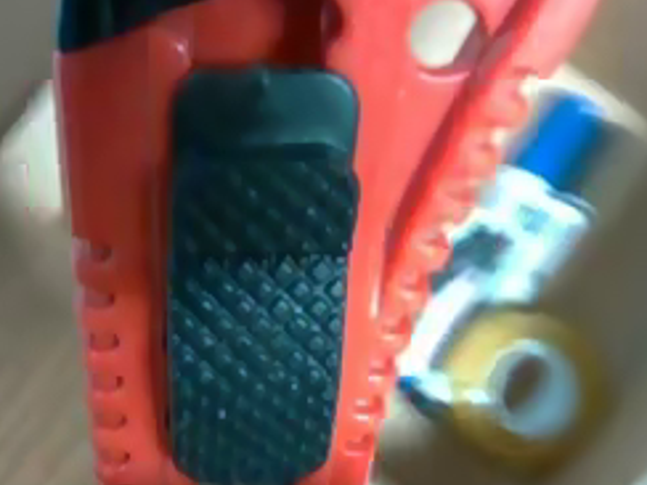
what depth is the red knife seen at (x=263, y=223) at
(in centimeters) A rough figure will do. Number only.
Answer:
6
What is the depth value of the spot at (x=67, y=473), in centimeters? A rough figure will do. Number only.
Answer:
36
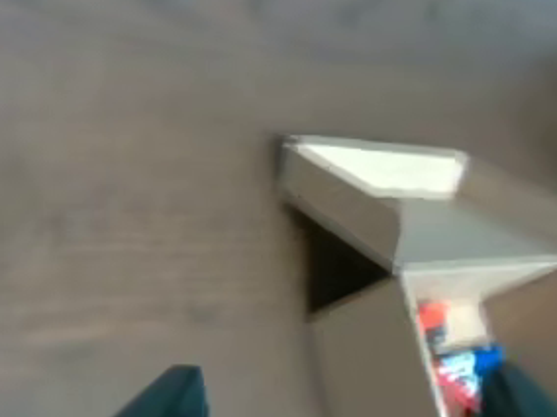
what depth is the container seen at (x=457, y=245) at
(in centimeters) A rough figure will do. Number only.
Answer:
43
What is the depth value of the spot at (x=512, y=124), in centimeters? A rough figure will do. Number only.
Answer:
72
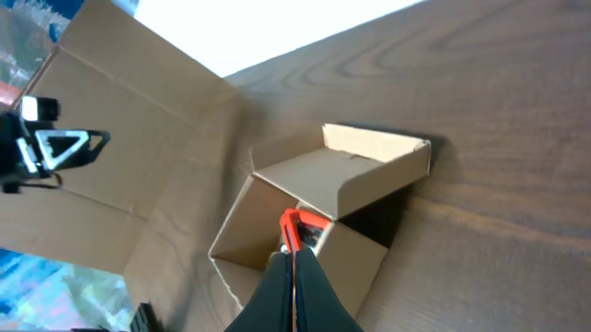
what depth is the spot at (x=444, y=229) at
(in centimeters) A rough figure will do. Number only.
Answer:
30
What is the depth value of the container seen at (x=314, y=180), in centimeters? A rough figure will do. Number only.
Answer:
37
